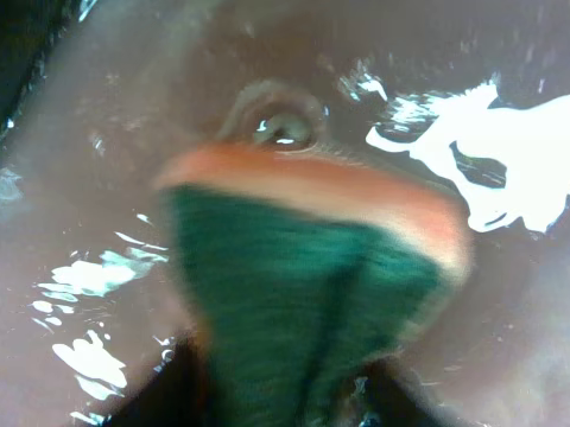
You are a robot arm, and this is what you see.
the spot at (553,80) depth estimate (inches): 2.7
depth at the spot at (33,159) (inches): 3.2
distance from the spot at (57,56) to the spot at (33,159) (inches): 0.9
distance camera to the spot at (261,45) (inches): 2.7
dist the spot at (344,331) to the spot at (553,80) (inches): 2.4
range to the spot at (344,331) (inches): 3.3
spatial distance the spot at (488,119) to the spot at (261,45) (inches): 1.7
